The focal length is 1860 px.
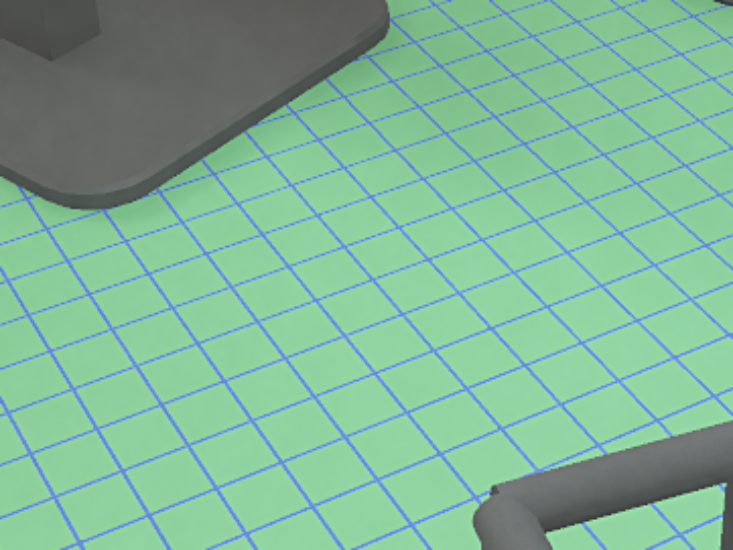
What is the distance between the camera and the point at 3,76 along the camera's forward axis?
0.699 m

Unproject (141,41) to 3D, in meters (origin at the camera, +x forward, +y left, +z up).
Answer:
(0.714, 0.086, 0.089)

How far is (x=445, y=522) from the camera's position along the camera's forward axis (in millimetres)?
520

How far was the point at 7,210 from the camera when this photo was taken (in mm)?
649

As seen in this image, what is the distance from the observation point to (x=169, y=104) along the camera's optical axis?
678 mm

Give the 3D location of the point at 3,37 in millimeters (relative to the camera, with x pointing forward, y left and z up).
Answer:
(720, 139, 91)

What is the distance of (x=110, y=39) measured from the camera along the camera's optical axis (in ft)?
2.349

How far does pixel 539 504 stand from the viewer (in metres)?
0.307

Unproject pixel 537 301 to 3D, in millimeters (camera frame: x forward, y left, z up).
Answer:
(594, -54, -8)

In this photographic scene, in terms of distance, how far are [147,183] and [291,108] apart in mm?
71

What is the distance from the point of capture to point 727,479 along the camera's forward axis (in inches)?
12.46

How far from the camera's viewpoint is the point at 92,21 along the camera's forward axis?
713 millimetres

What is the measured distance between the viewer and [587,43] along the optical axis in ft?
2.346
